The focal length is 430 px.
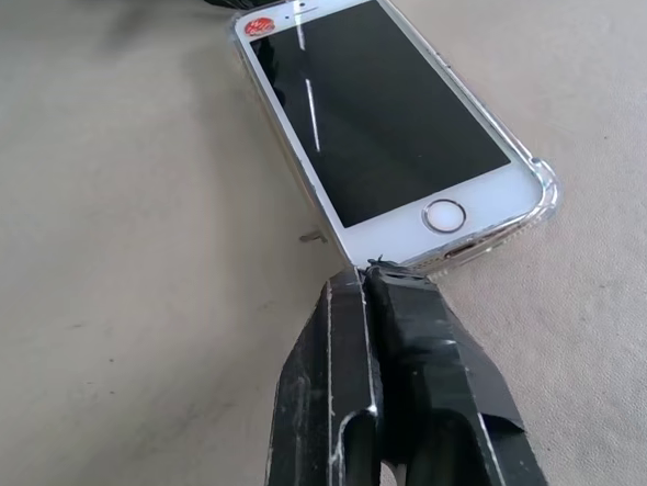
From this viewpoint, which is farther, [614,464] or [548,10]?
[548,10]

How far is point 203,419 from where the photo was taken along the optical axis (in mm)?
106

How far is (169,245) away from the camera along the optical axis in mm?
131

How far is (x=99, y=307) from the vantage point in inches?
4.88

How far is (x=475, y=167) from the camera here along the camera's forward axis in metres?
0.112

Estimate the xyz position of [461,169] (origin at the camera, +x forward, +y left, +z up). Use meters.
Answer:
(0.113, -0.036, 0.019)

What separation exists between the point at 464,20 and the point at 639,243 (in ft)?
0.338

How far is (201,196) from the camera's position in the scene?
139mm

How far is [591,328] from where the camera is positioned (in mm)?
107

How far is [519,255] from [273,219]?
71 mm

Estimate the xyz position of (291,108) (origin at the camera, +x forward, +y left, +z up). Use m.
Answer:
(0.133, 0.010, 0.041)

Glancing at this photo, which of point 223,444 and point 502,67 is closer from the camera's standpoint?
point 223,444

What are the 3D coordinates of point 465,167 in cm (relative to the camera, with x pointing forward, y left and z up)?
(11.3, -3.7, 2.0)

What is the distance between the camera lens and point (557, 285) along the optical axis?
0.113 metres

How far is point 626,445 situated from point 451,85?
0.331 feet

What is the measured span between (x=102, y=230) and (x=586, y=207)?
14.6 centimetres

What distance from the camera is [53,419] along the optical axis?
0.111m

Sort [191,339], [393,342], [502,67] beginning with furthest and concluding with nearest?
[502,67] > [191,339] > [393,342]

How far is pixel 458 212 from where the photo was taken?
0.107 meters

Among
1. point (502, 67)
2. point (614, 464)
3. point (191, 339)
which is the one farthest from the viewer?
point (502, 67)

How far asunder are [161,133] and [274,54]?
50mm

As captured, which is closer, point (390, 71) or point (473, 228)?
point (473, 228)

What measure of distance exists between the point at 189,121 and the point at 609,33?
6.10 inches
